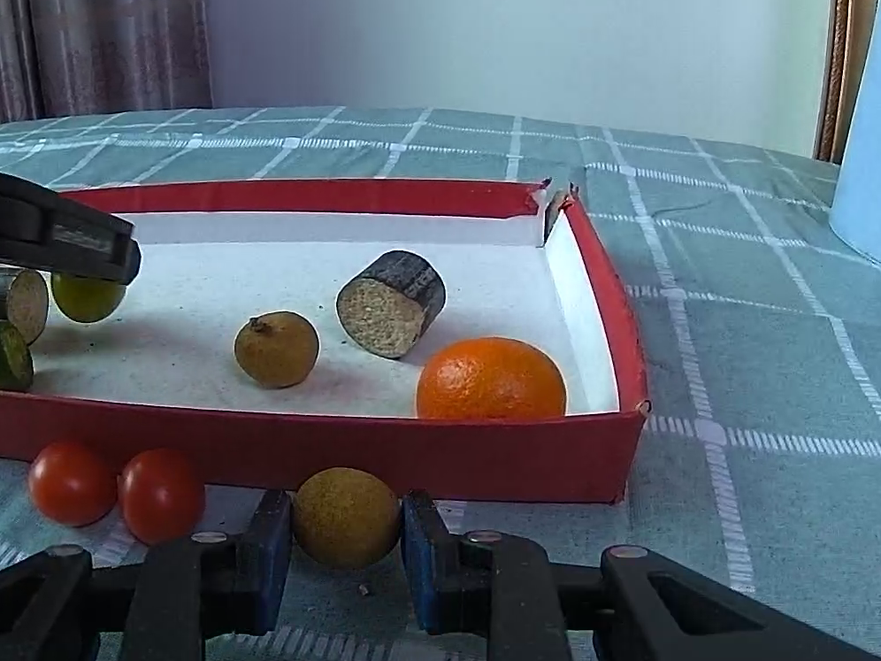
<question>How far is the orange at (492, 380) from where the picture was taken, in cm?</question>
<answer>Its depth is about 18.4 cm.</answer>
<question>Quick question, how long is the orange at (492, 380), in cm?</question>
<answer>I'd put the orange at (492, 380) at 4.4 cm.</answer>
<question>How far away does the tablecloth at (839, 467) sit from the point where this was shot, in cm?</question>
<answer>It's roughly 18.8 cm from the lens.</answer>
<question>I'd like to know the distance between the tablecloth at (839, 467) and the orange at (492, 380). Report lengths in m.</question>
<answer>My estimate is 0.142 m.</answer>
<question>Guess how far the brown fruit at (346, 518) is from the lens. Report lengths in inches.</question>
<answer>It's roughly 5.3 in from the lens.</answer>
